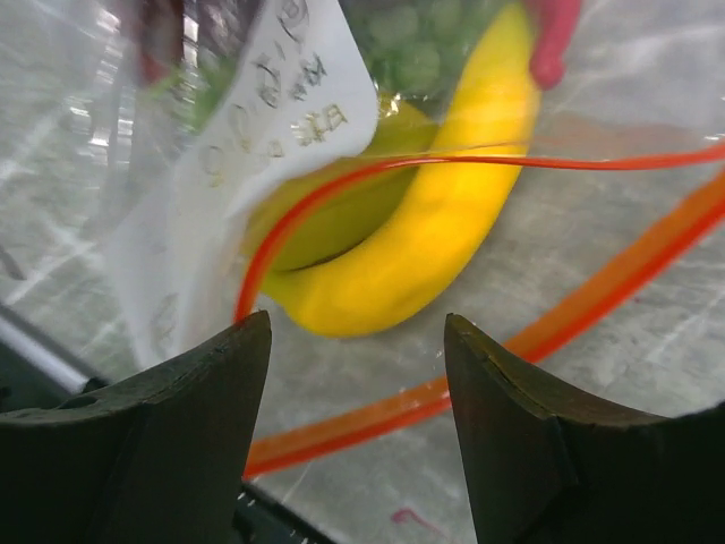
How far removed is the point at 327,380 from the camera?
0.213 meters

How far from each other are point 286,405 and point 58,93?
0.205 m

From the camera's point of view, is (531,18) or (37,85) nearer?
(531,18)

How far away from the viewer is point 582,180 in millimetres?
192

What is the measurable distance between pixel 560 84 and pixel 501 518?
0.178 meters

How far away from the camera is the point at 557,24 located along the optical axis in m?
0.189

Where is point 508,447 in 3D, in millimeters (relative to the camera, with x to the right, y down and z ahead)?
(24, 31, 78)

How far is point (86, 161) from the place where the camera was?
234 millimetres

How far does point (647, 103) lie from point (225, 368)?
0.645 ft

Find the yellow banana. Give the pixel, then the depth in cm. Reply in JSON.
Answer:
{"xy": [442, 238], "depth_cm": 15.3}

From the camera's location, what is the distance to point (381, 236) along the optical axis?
6.31 inches

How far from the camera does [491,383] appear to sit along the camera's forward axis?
3.48 inches

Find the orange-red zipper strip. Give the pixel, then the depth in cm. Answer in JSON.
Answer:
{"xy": [589, 302], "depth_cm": 19.2}

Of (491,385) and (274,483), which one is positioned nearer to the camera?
(491,385)

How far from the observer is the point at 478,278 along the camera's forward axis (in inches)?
7.88

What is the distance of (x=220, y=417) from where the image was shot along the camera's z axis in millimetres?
101

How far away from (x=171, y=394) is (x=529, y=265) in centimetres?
15.9

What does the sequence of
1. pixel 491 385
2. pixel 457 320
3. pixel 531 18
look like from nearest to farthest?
pixel 491 385 → pixel 457 320 → pixel 531 18

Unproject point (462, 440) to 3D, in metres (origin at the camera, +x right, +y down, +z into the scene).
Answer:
(0.024, 0.045, 0.117)
